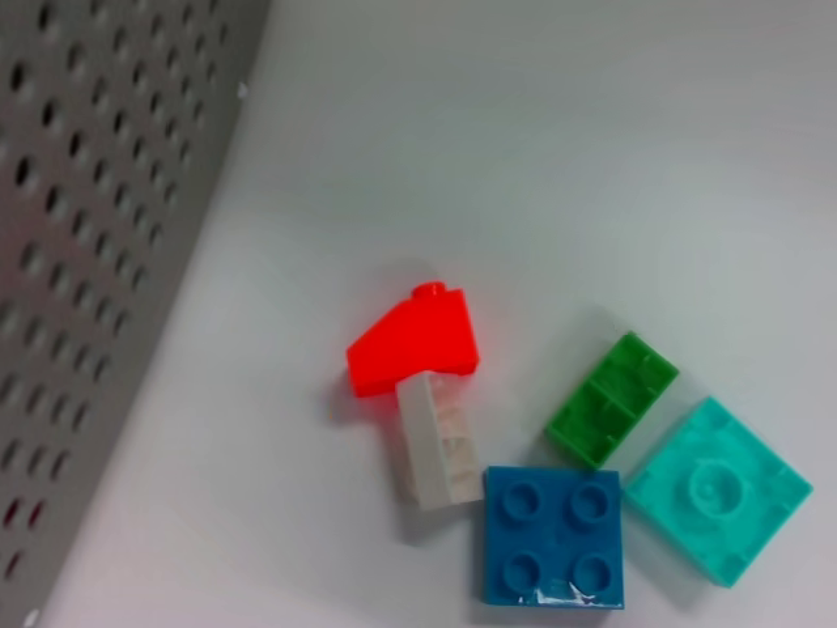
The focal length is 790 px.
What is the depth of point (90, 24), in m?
0.13
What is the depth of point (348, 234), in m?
0.21
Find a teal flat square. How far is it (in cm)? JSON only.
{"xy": [714, 488], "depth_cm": 18.6}
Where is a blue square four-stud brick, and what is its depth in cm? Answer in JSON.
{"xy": [555, 537], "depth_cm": 18.4}
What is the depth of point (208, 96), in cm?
18.2
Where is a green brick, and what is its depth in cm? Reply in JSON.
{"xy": [610, 398], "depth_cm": 18.9}
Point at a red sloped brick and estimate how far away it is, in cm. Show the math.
Position in the image: (413, 343)
Edges: (347, 352), (471, 323)
Apparent span = √((471 - 347)² + (352 - 323)²) = 127 px
Physical span ≈ 3.1 cm
Depth = focal length · physical span / apparent span = 790 · 3.1 / 127 = 19.3 cm
